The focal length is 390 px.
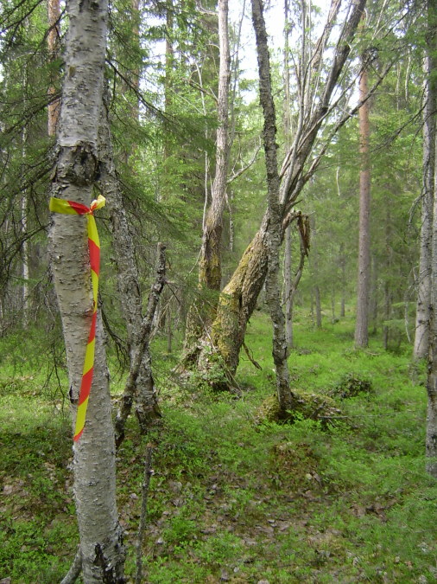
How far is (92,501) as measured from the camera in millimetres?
2148

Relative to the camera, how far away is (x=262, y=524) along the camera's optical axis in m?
4.29

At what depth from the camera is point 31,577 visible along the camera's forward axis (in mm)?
3252

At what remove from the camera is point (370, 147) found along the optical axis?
11.5m

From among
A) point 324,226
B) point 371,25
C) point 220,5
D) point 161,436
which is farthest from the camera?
point 324,226

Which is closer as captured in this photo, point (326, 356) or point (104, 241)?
point (104, 241)

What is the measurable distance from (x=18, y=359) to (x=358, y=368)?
9.84 meters

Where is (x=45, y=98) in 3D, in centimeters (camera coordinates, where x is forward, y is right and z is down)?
(441, -195, -218)

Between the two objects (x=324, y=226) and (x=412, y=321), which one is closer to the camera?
(x=412, y=321)

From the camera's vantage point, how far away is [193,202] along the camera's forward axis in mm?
13961

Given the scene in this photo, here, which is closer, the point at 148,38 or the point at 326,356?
the point at 148,38

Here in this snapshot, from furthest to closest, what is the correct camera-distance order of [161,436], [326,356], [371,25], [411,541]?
[326,356] → [371,25] → [161,436] → [411,541]

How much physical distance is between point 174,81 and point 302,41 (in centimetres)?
615

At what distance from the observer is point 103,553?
7.12ft

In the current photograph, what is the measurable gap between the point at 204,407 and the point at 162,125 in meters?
4.66

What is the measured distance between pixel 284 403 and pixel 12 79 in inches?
235

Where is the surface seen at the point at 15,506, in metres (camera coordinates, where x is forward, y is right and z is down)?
(4.11, -2.14, 2.26)

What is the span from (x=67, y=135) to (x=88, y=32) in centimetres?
57

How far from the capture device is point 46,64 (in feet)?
14.5

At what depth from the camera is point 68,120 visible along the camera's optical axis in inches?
79.4

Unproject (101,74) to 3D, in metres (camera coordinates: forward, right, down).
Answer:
(2.13, -0.64, -1.18)

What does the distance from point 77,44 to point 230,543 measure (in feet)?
14.1

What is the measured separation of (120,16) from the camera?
5629mm
